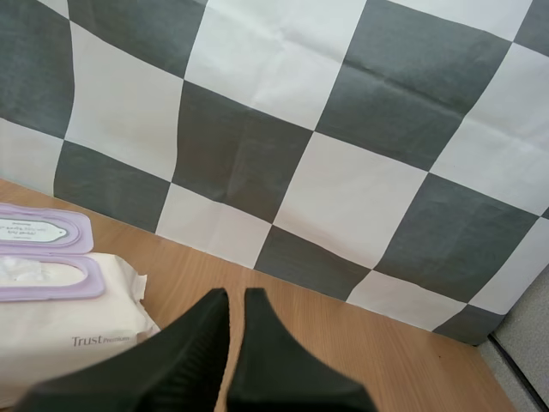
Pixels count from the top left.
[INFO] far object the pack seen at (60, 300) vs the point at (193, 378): The pack seen at (60, 300)
